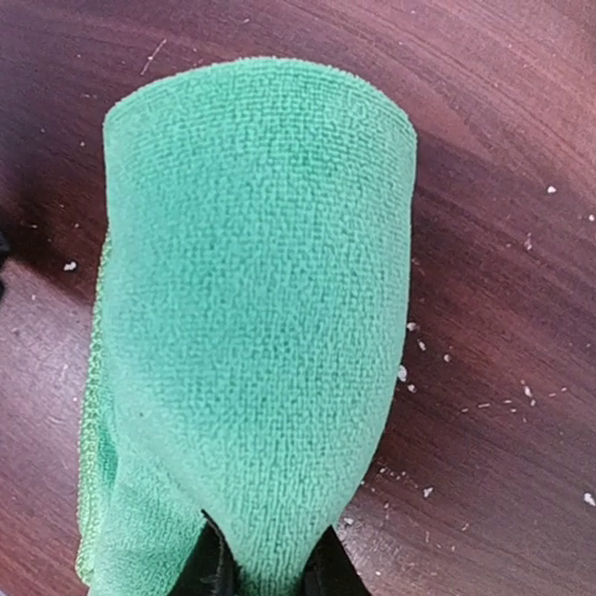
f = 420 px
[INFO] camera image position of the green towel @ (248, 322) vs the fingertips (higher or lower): higher
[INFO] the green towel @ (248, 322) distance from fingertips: 5.6 cm
